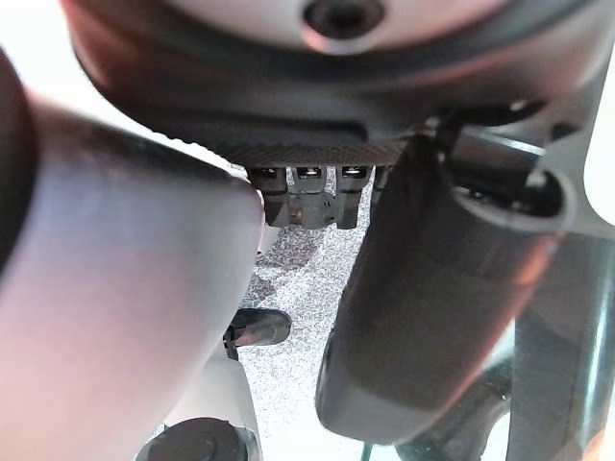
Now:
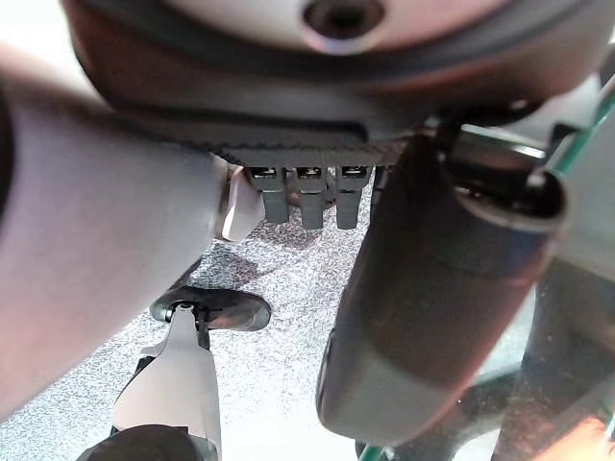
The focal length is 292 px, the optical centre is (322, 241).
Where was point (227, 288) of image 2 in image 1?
[247, 307]
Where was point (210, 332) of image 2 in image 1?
[238, 350]
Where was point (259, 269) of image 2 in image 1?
[273, 284]
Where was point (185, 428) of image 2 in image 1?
[227, 421]
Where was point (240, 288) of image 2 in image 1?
[258, 305]
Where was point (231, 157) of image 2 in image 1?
on the gripper
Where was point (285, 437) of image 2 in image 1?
[324, 444]
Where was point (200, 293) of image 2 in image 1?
hidden
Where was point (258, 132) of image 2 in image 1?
on the gripper
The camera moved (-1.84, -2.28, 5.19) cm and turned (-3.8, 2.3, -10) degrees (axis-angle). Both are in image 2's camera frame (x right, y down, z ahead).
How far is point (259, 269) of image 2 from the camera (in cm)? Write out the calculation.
In image 1: (273, 284)
Lens distortion: small
Without the rotation = (273, 284) rotated by (3.8, -2.3, 10) degrees = (256, 255)
Disparity in y = 255 − 269 = -14 px
Pixels from centre = 255 − 241 = 14 px
Depth = (focal length × move down − pixels from centre × move ahead) ÷ disparity = (292 × (-2.28) − 14 × 5.19) ÷ (-14) = (-665.76 − 72.66) ÷ (-14) = -738.42 ÷ (-14) = 52.7 cm
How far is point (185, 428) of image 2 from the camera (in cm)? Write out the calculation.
In image 1: (227, 421)
Lens distortion: small
Without the rotation = (227, 421) rotated by (3.8, -2.3, 10) degrees = (190, 378)
Disparity in y = 378 − 428 = -50 px
Pixels from centre = 378 − 241 = 137 px
Depth = (focal length × move down − pixels from centre × move ahead) ÷ disparity = (292 × (-2.28) − 137 × 5.19) ÷ (-50) = (-665.76 − 711.03) ÷ (-50) = -1376.79 ÷ (-50) = 27.5 cm
